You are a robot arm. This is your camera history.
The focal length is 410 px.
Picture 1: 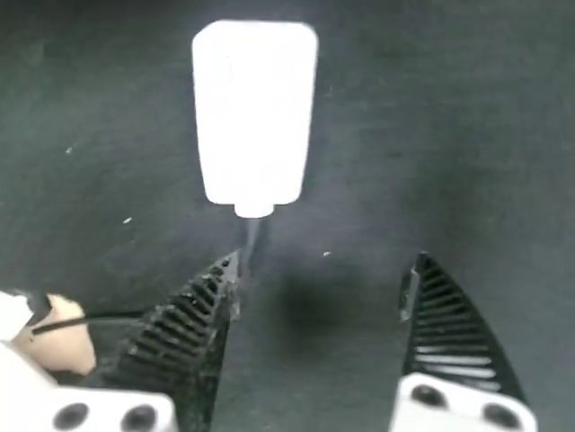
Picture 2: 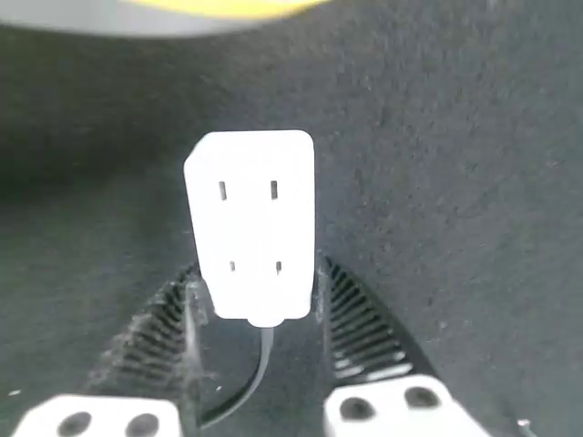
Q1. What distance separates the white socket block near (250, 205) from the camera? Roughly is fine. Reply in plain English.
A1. Depth: 11 cm.

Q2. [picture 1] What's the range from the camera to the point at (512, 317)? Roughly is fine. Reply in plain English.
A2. The depth is 17 cm.

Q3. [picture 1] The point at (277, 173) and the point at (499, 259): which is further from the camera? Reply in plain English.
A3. Farther: the point at (499, 259)

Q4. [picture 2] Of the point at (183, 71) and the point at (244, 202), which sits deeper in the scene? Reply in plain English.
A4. That would be the point at (183, 71).

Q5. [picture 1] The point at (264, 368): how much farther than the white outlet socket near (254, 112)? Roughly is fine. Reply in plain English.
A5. 7 cm.

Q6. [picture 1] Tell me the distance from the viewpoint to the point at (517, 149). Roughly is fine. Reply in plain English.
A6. Depth: 13 cm.

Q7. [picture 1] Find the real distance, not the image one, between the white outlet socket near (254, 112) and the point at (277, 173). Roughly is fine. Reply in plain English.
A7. That's roughly 2 cm.

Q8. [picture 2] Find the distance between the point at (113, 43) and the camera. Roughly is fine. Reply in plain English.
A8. Maybe 13 cm.

